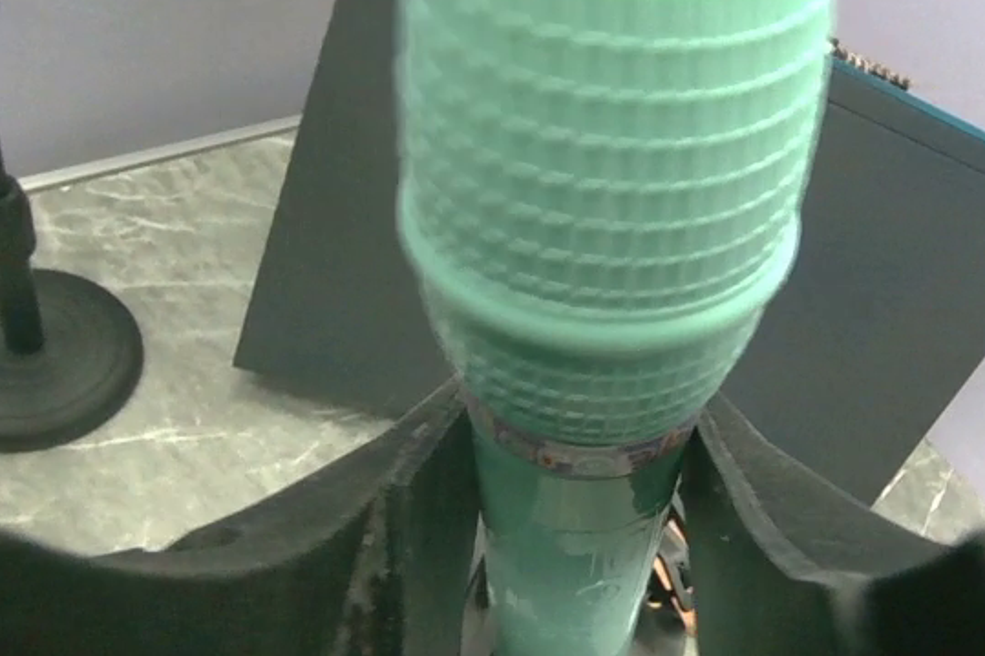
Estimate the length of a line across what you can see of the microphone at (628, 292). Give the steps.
Actual size ≈ 3.8 cm
Edges: (420, 282), (770, 299)
Size in pixels = √((770 - 420)² + (299 - 282)²) = 350 px
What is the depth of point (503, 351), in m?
0.085
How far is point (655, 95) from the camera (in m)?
0.065
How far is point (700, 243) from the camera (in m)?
0.076
